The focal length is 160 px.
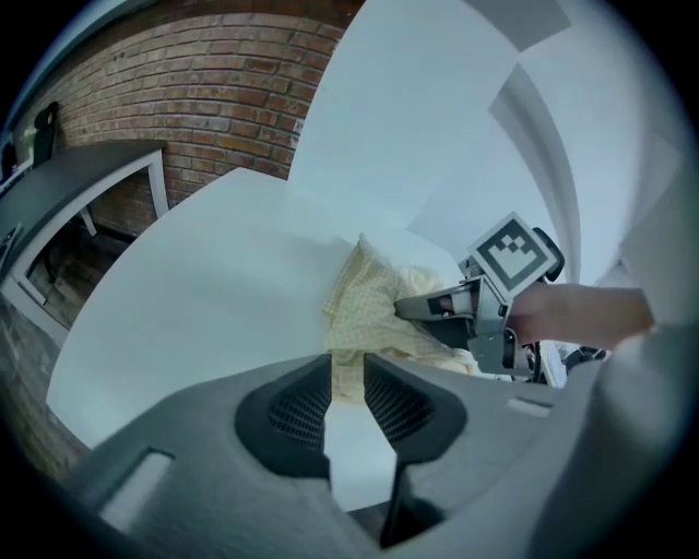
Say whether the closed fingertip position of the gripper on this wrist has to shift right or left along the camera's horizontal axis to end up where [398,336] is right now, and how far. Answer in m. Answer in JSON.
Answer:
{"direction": "right", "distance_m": 0.050}

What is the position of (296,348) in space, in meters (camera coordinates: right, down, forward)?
(-0.055, 0.078, 0.162)

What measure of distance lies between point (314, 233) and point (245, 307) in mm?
189

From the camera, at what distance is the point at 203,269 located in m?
0.165

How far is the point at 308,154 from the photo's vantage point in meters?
0.371

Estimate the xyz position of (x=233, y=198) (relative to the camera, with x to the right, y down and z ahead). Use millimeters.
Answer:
(-231, -155, 274)

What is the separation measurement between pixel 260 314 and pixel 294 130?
0.623 m

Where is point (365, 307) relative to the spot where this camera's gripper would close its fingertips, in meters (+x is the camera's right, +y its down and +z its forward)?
(0.012, -0.016, 0.081)

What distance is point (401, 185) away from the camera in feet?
1.434

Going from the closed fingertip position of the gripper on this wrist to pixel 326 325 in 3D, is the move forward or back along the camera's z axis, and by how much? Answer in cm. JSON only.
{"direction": "forward", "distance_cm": 8.4}

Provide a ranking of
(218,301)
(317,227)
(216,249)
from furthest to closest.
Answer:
1. (317,227)
2. (216,249)
3. (218,301)

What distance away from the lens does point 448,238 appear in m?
0.821

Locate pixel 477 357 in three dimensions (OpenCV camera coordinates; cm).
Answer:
(14.0, 8.9, 14.0)

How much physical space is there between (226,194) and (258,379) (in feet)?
1.182

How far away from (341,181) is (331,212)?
0.380 ft

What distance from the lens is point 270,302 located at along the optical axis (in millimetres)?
182

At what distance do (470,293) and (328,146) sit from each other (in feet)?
1.468

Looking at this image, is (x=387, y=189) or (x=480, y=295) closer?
(x=480, y=295)

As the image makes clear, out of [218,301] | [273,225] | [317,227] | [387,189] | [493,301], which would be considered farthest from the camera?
[387,189]

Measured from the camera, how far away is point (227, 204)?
25.4 centimetres

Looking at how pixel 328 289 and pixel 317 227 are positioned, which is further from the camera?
pixel 317 227

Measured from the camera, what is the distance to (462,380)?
0.061 meters

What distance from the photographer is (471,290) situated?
0.147 metres

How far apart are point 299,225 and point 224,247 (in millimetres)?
143

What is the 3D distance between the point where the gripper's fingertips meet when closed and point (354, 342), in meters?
0.065

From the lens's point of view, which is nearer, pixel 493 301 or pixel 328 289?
pixel 493 301

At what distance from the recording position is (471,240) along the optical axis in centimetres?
83.3
